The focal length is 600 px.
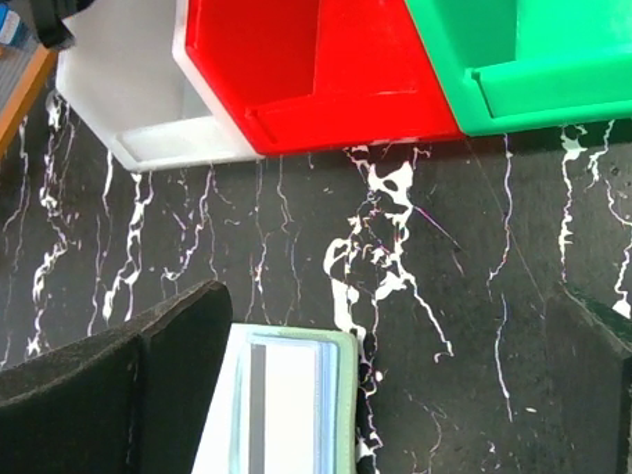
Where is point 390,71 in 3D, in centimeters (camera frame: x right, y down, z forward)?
(3.8, -8.4, 30.3)

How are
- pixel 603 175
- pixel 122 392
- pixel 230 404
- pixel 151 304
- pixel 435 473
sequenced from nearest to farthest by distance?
pixel 122 392, pixel 603 175, pixel 435 473, pixel 230 404, pixel 151 304

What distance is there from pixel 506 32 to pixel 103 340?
204 mm

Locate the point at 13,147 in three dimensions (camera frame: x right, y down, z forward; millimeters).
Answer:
(-269, -81, 590)

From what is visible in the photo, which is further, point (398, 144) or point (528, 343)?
point (398, 144)

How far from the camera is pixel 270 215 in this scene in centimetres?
35.8

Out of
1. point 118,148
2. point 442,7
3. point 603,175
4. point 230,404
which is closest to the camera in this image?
point 442,7

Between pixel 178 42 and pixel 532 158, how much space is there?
172 millimetres

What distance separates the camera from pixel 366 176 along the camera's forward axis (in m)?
0.312

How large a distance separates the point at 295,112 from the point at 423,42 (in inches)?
3.50

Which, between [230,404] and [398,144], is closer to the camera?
[398,144]

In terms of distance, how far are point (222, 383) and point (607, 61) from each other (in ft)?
0.884

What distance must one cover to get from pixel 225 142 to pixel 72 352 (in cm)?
23.6

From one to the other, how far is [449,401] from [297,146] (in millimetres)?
143

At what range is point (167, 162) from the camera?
1.245ft

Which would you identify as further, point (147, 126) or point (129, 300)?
point (129, 300)

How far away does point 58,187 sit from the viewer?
1.731 feet

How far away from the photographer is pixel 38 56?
1.696 ft

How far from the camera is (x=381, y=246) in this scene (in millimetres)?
302

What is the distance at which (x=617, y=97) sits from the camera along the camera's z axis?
19.5cm

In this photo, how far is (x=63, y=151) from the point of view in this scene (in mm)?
528

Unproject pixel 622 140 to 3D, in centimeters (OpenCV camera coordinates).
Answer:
(12.3, -3.9, 22.4)

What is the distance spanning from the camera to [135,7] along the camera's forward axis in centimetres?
37.8
